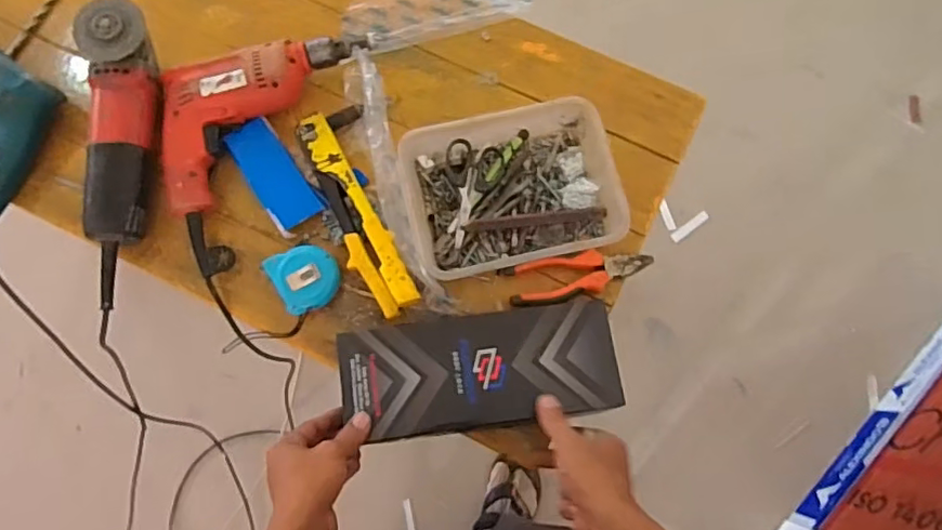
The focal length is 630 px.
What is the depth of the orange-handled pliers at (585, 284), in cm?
68.8
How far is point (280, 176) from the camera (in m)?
0.702
